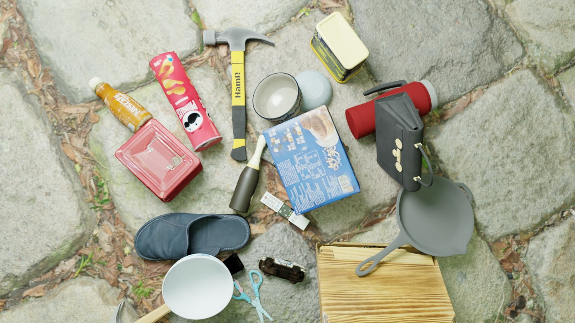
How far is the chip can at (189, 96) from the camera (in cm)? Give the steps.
Opposite edges: (160, 53), (209, 147)
True size across the line of sight ~ 24.5 cm
Size in pixels = sqrt((209 - 160)**2 + (147 - 53)**2) = 106 px
Focal length ~ 410 px
Depth = focal length * true size / size in pixels = 410 * 24.5 / 106 = 94.8 cm
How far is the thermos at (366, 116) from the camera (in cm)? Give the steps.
Opposite edges: (347, 124), (435, 92)
True size across the line of sight ~ 22.0 cm
Size in pixels = sqrt((435 - 347)**2 + (124 - 92)**2) = 94 px
Depth = focal length * true size / size in pixels = 410 * 22.0 / 94 = 96.0 cm
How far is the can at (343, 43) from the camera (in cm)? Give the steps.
Opposite edges: (320, 21), (358, 72)
True size across the line of sight ~ 15.0 cm
Size in pixels = sqrt((358 - 320)**2 + (72 - 21)**2) = 64 px
Depth = focal length * true size / size in pixels = 410 * 15.0 / 64 = 96.1 cm
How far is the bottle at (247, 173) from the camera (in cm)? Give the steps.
Opposite edges: (263, 135), (236, 211)
True size across the line of sight ~ 18.6 cm
Size in pixels = sqrt((263 - 236)**2 + (211 - 135)**2) = 81 px
Depth = focal length * true size / size in pixels = 410 * 18.6 / 81 = 94.1 cm
